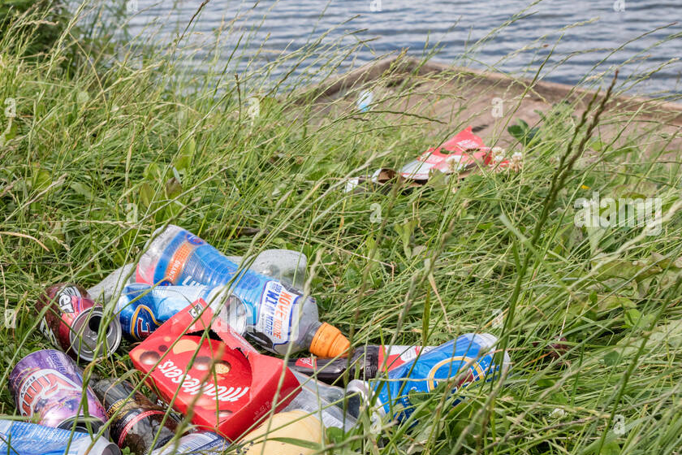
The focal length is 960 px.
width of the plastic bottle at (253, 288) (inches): 2.6
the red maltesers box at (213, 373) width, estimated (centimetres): 8.5
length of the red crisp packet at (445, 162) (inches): 8.8
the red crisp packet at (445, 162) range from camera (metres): 1.178
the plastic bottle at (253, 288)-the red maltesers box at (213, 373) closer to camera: red maltesers box
